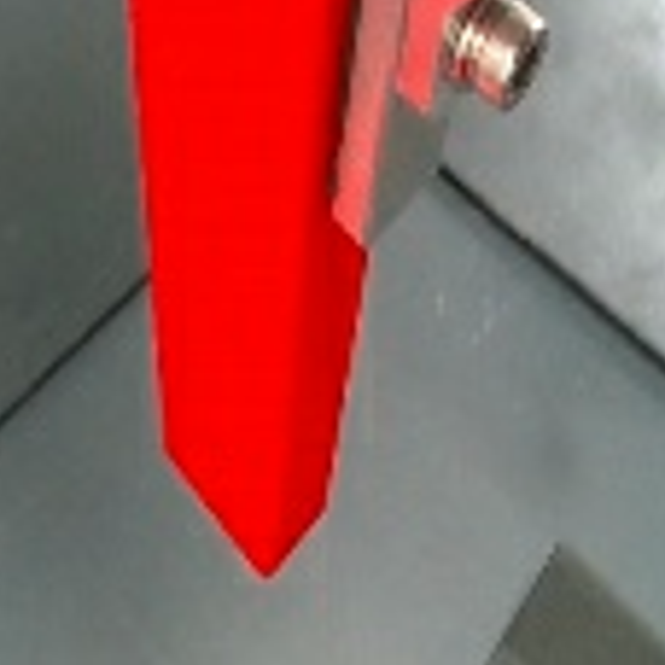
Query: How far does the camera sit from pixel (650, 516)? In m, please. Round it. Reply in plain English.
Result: Approximately 0.44 m.
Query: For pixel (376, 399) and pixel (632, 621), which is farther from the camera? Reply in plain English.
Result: Pixel (376, 399) is more distant.
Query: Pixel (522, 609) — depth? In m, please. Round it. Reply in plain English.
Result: Roughly 0.39 m.
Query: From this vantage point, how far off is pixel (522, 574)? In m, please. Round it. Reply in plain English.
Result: Approximately 0.42 m.
